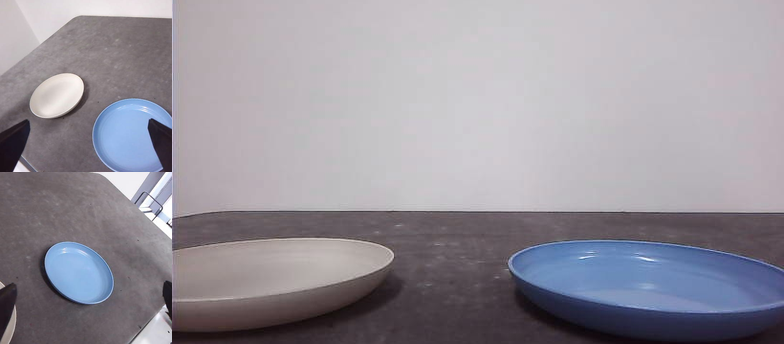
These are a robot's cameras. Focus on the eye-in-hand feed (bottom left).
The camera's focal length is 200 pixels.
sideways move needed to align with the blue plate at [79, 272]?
left 3.2 centimeters

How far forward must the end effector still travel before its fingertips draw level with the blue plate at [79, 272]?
36.9 centimeters

